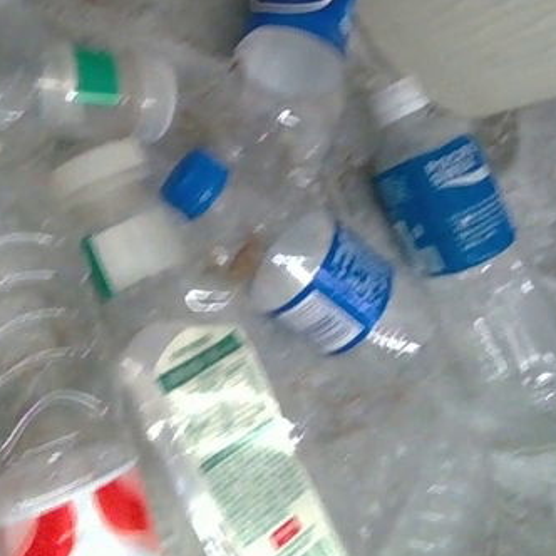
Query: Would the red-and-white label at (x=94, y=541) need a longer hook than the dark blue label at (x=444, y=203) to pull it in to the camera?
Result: no
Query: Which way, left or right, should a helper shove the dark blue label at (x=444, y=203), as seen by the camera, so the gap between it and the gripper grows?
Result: right
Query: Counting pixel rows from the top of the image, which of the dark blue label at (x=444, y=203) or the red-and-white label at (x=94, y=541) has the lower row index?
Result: the dark blue label
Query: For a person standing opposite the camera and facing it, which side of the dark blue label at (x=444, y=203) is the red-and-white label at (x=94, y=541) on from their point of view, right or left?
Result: right
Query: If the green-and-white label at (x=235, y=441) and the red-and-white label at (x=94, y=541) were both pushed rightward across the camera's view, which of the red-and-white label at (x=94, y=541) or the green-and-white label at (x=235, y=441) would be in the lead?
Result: the green-and-white label
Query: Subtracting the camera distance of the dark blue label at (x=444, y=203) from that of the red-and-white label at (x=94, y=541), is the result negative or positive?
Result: negative
